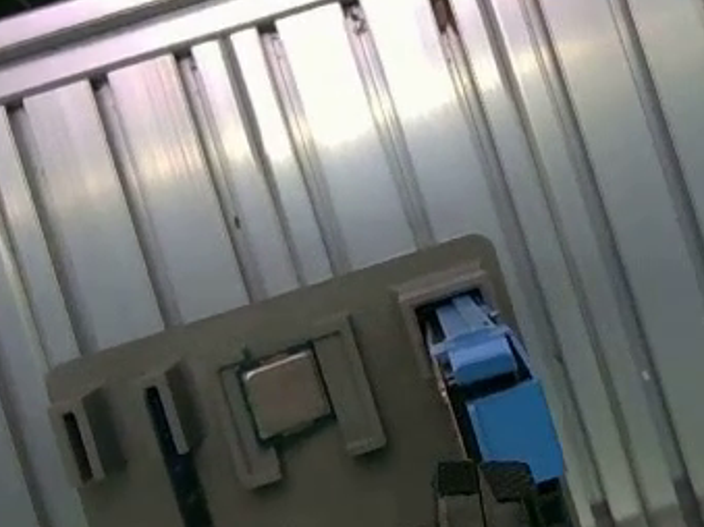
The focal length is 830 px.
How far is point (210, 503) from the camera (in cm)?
36.2
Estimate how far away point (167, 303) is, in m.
0.377
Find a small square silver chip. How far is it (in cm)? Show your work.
Location: (281, 393)
Edge pixels: (273, 356), (298, 429)
Apparent span = √((298 − 273)² + (429 − 356)²) = 77 px
Actual span ≈ 3.3 cm
Depth = focal length × actual span / apparent span = 830 × 3.3 / 77 = 35.6 cm
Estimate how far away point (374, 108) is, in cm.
38.3
